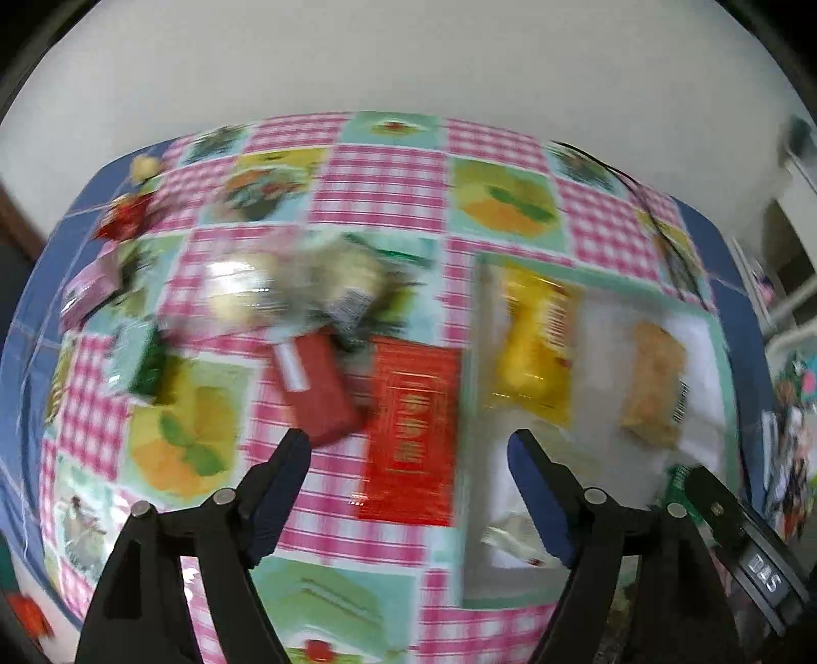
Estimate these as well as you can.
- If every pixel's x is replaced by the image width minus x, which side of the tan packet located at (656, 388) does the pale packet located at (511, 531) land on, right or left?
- Right
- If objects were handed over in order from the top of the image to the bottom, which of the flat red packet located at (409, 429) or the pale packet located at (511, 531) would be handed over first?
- The flat red packet
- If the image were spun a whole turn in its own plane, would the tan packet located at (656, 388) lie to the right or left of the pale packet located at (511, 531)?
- Right
